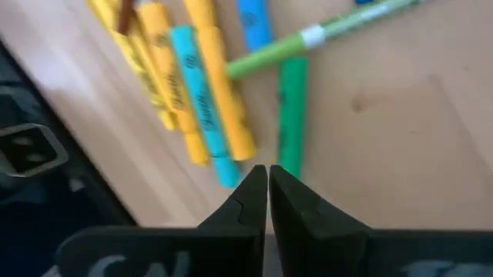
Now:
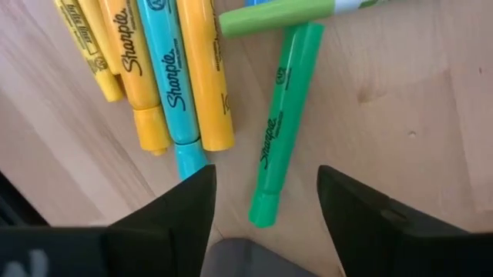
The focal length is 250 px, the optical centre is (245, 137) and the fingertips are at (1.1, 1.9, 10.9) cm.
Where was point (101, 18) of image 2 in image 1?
[159, 78]
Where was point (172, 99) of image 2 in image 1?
[207, 125]
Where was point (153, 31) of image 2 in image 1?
[190, 81]
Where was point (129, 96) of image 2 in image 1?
[180, 125]
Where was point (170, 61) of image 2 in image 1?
[203, 99]
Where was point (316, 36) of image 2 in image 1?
[299, 67]
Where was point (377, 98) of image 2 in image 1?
[371, 105]
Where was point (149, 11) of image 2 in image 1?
[187, 69]
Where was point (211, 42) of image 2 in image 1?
[227, 83]
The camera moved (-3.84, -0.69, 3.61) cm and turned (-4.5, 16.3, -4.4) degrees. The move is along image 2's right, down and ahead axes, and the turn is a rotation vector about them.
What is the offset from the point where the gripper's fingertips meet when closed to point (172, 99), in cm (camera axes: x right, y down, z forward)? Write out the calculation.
In image 1: (207, 125)
Lens distortion: small
With the camera's turn undone = (207, 125) rotated by (4.5, -16.3, 4.4) degrees = (130, 97)
Parallax in x = 130 - 172 = -42 px
Pixels from centre = 130 - 245 = -115 px
Depth = (focal length * move right - pixels from centre * move ahead) / parallax = (250 * (-3.84) - (-115) * 3.61) / (-42) = (-960 - (-415.15)) / (-42) = -544.85 / (-42) = 13.0 cm
Right of the camera = (x - centre x) * depth / focal length = (172 - 245) * 13.0 / 250 = -3.8 cm
Down from the camera = (y - centre y) * depth / focal length = (99 - 137) * 13.0 / 250 = -2.0 cm
Offset = (right, down, depth) - fingertips = (-3.8, -2.0, 13.0) - (1.1, 1.9, 10.9) = (-4.9, -3.9, 2.1) cm
Is that point where the fingertips would close? no
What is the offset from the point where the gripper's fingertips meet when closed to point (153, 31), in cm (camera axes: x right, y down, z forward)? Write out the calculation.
In image 1: (190, 81)
Lens distortion: small
With the camera's turn undone = (190, 81) rotated by (4.5, -16.3, 4.4) degrees = (112, 45)
Parallax in x = 112 - 153 = -41 px
Pixels from centre = 112 - 245 = -133 px
Depth = (focal length * move right - pixels from centre * move ahead) / parallax = (250 * (-3.84) - (-133) * 3.61) / (-41) = (-960 - (-480.13)) / (-41) = -479.87 / (-41) = 11.7 cm
Right of the camera = (x - centre x) * depth / focal length = (153 - 245) * 11.7 / 250 = -4.3 cm
Down from the camera = (y - centre y) * depth / focal length = (31 - 137) * 11.7 / 250 = -5.0 cm
Offset = (right, down, depth) - fingertips = (-4.3, -5.0, 11.7) - (1.1, 1.9, 10.9) = (-5.4, -6.9, 0.8) cm
Is that point where the fingertips would close? no
